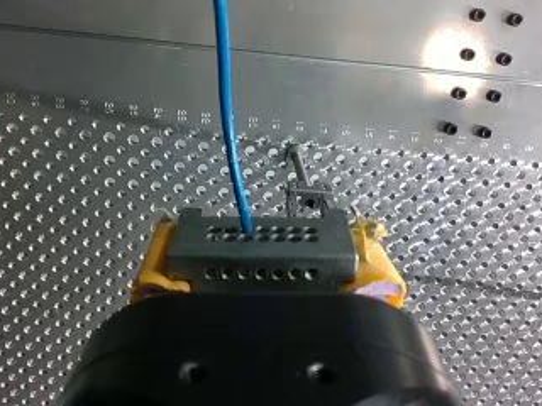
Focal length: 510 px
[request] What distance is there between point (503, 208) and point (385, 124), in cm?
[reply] 14.3 cm
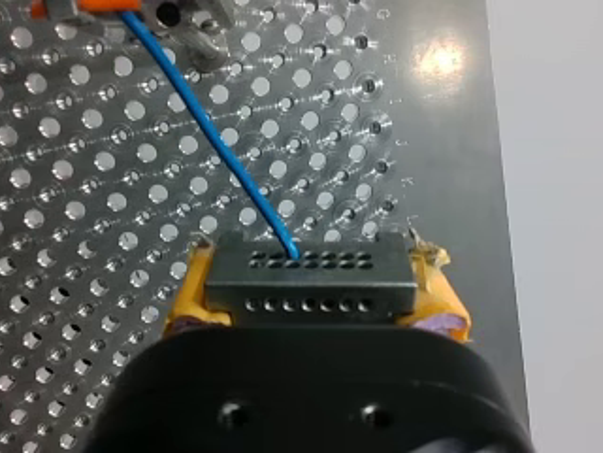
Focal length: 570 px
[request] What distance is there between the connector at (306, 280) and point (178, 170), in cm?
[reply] 17.7 cm
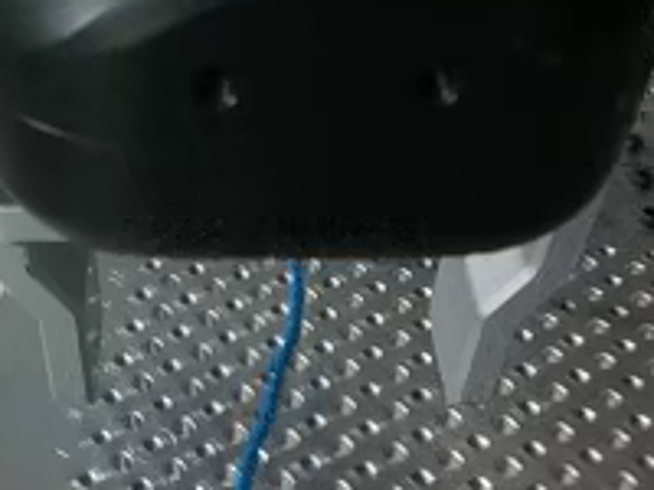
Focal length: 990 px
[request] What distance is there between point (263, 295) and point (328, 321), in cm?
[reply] 3.3 cm
